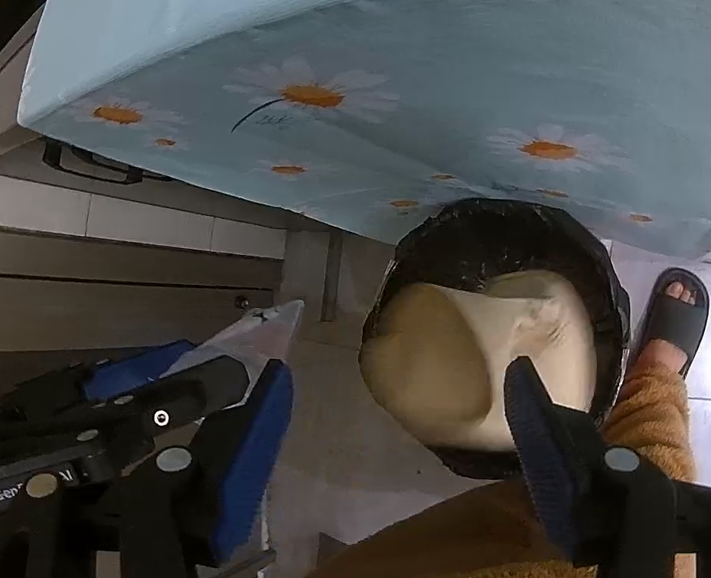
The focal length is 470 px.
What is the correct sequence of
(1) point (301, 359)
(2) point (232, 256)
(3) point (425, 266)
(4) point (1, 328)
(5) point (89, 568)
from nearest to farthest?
(5) point (89, 568) < (3) point (425, 266) < (4) point (1, 328) < (2) point (232, 256) < (1) point (301, 359)

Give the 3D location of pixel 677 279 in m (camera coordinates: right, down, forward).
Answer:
(0.575, -0.008, 0.700)

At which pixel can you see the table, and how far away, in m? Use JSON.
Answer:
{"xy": [553, 15], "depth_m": 0.079}

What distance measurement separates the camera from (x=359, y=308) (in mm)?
1080

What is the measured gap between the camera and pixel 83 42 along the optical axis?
15.9cm

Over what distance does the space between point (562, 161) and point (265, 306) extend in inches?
41.04

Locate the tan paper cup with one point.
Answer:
(461, 360)

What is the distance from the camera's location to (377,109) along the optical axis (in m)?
0.162

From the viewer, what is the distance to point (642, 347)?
2.345 ft

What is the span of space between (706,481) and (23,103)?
111.9 cm

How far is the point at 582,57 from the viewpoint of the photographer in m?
0.094

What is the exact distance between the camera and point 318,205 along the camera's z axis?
0.417m

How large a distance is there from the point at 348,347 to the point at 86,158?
83.2cm

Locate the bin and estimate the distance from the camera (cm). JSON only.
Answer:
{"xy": [607, 283], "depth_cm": 35.1}

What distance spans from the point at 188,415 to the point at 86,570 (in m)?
0.095

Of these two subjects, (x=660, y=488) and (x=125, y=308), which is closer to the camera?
(x=660, y=488)

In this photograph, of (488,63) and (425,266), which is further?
(425,266)

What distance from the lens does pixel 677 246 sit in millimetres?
347

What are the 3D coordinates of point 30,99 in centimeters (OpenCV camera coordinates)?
(-18.0, -9.7, 19.6)

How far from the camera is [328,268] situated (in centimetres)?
112.4
